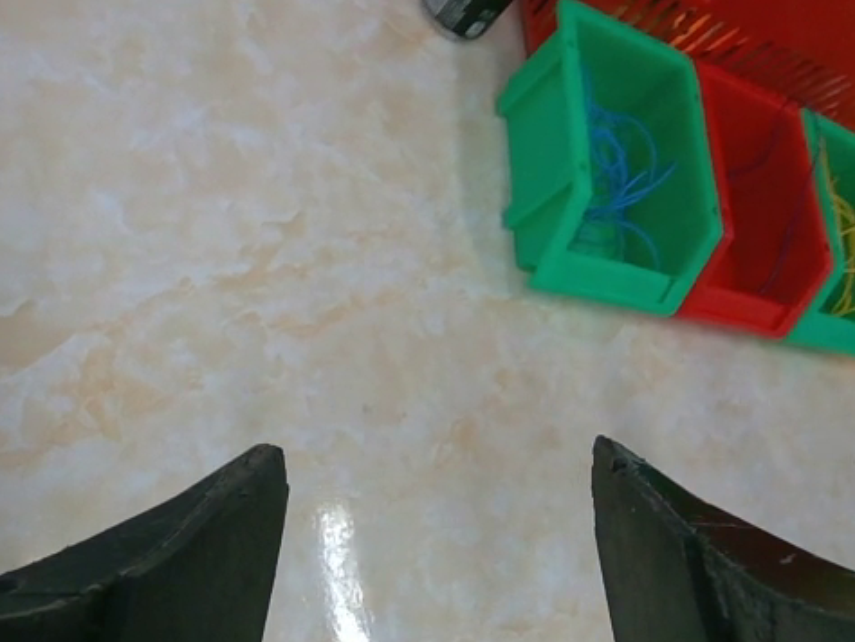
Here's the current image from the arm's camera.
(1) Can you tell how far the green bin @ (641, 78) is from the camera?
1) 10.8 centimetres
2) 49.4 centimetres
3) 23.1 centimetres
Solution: 2) 49.4 centimetres
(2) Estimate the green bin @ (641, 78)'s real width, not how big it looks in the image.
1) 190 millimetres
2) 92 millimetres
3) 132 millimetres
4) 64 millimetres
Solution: 3) 132 millimetres
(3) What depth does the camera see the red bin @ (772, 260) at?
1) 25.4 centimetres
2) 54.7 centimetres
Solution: 2) 54.7 centimetres
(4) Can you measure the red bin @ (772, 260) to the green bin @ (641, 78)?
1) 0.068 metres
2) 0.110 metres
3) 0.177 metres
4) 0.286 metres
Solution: 3) 0.177 metres
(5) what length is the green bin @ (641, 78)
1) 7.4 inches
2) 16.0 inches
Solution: 1) 7.4 inches
